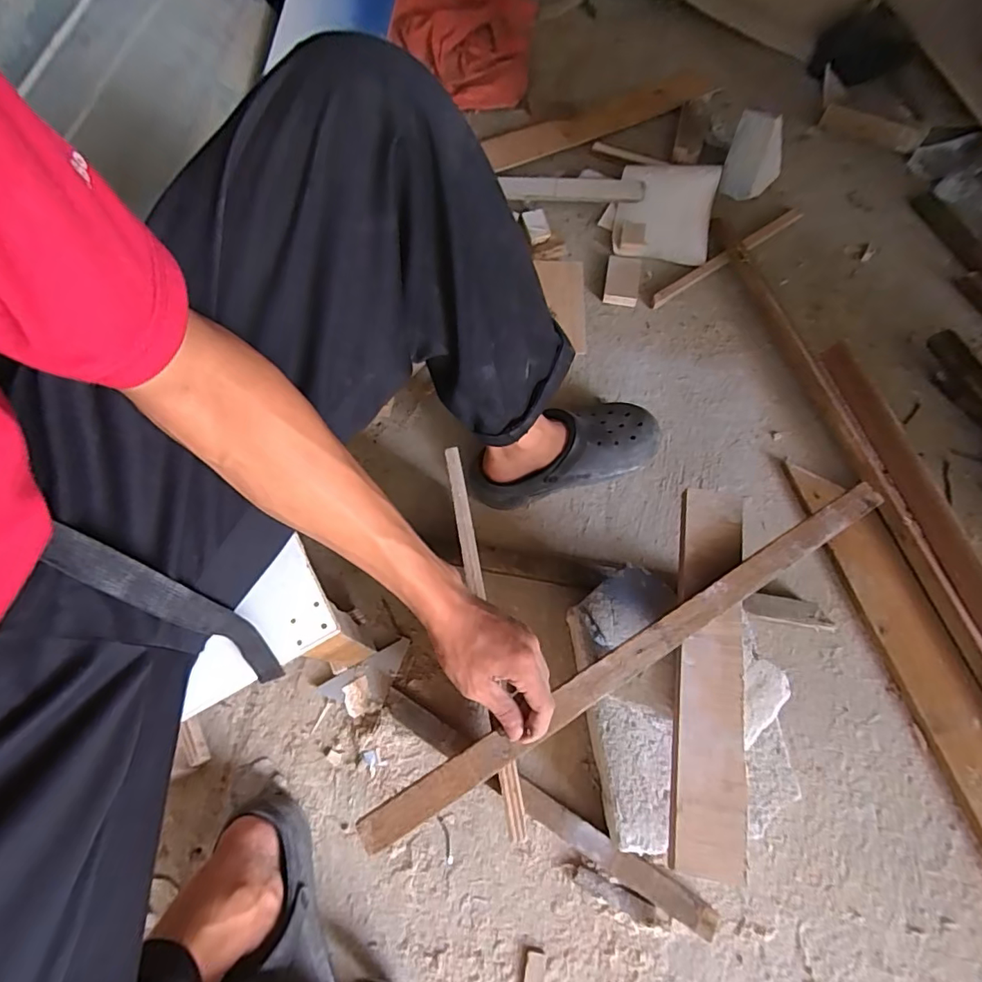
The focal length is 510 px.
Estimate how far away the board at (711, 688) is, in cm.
49.7
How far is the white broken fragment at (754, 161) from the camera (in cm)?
95.3
